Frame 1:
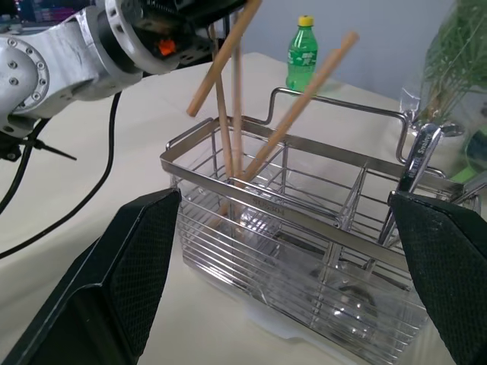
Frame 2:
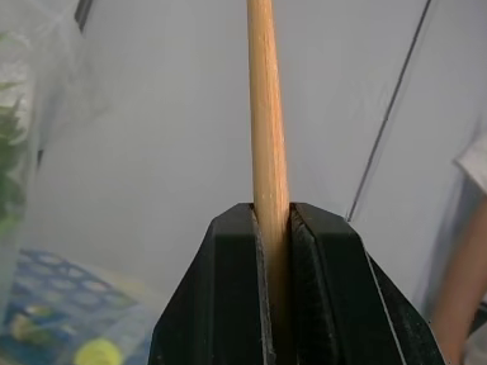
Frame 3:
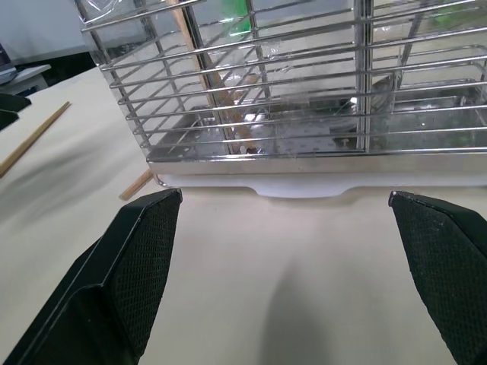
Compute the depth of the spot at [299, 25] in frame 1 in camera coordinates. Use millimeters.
619
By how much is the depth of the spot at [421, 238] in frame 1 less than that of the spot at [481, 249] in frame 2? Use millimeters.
705
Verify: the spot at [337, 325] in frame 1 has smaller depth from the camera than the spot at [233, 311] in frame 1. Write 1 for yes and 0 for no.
1
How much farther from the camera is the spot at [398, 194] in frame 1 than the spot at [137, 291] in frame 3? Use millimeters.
30
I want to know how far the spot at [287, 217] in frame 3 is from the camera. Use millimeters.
169
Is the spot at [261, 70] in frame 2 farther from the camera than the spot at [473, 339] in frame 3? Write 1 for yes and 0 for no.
1
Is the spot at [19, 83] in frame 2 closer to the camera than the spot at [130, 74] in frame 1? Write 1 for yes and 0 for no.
0
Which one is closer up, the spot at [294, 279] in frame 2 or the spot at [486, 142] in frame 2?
spot at [294, 279] in frame 2
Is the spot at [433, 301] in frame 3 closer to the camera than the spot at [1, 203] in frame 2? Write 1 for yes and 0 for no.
1
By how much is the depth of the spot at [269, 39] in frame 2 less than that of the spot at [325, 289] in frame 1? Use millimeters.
111
